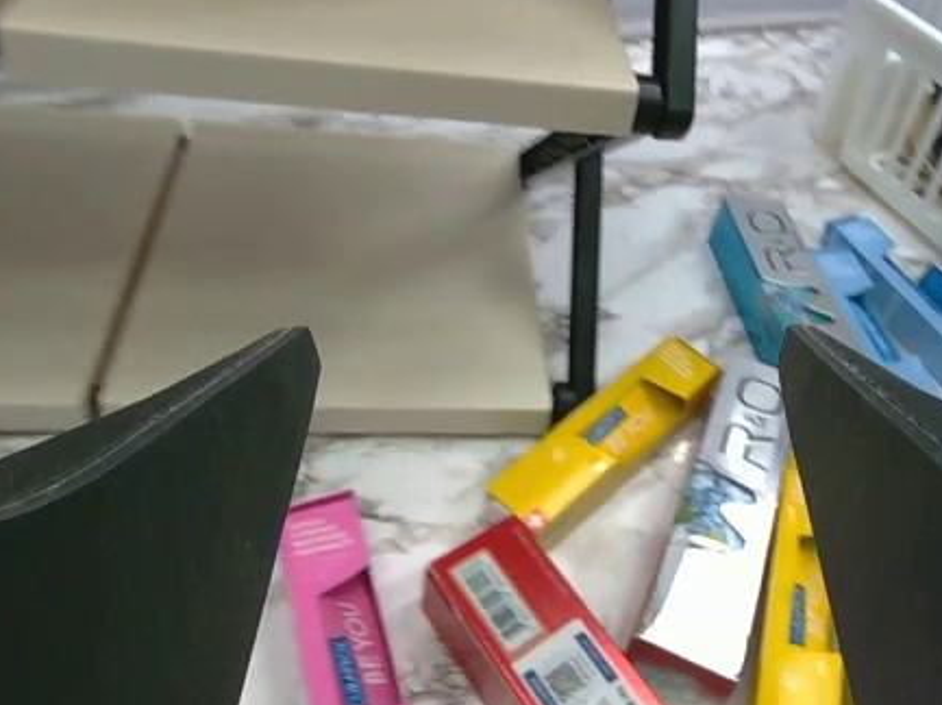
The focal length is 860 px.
Holding the pink box at column 325, row 558 in place, would the gripper need a rightward shift to come in line with it?
1: Yes
2: No
=> 2: No
To head to the pink box at column 325, row 558, should the red box at column 553, row 677 move down or up in the image?
1: up
2: down
=> 1: up
Compared to the pink box at column 325, row 558, does the red box at column 553, row 677 lie to the left or the right in this wrist-camera image?
1: left
2: right
=> 2: right
